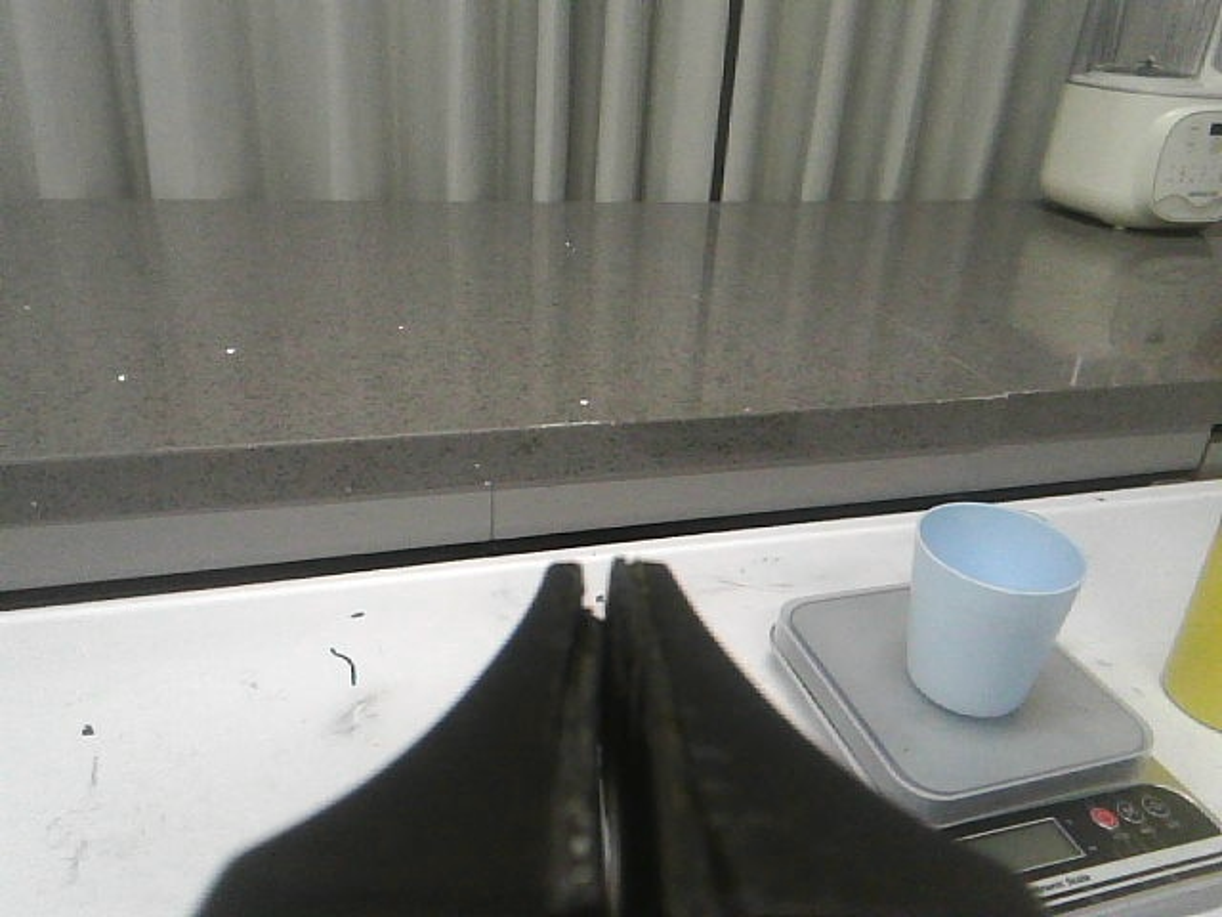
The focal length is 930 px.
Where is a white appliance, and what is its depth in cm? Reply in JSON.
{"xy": [1135, 144], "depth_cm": 114.9}
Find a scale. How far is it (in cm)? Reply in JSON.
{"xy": [1054, 788], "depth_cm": 43.2}
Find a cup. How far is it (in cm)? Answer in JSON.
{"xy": [982, 640], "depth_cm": 43.0}
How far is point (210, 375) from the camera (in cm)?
63.8
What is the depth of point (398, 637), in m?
0.55
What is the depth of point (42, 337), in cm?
68.7
